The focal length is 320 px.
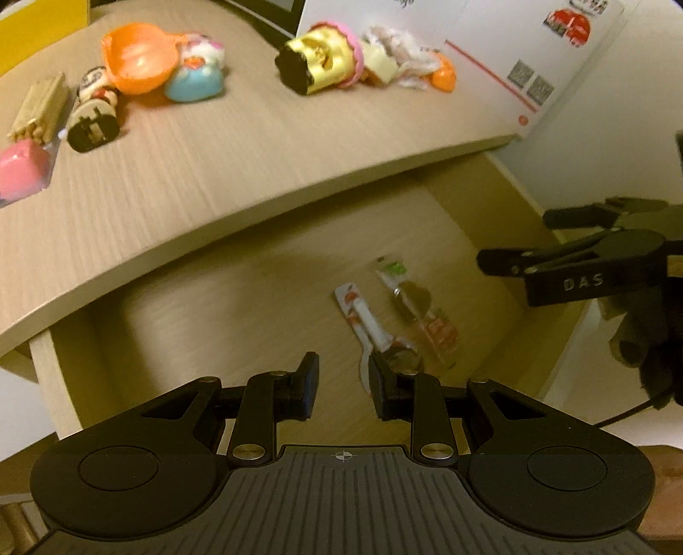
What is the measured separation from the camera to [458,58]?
31.7 centimetres

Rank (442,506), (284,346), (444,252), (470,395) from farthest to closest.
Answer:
1. (444,252)
2. (284,346)
3. (470,395)
4. (442,506)

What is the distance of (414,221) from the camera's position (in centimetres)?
33.3

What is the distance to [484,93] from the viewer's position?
0.32m

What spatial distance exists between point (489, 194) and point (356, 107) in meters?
0.18

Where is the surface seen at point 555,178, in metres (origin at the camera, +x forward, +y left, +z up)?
(0.300, -0.231, 0.124)

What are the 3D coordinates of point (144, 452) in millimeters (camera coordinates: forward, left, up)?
(54, 44, -35)

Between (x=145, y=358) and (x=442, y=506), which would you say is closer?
(x=442, y=506)

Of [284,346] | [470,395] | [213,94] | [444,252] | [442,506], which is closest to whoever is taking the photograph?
[442,506]

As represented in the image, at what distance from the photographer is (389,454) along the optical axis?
0.06 metres

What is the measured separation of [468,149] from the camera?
0.27m

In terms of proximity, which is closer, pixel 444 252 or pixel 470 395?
pixel 470 395

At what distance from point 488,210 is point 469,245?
0.04 metres

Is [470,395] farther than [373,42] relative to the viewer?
No

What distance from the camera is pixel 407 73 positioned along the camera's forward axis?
25.1 cm

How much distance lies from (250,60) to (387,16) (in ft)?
0.45

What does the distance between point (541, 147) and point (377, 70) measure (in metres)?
0.21

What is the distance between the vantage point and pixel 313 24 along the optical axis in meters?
0.18

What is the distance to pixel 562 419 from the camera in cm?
6.6

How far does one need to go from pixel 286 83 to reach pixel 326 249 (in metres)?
0.14

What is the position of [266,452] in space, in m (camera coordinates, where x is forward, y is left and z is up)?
(0.062, 0.017, -0.035)

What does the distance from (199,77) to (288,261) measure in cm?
15.8

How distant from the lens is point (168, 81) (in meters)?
0.15
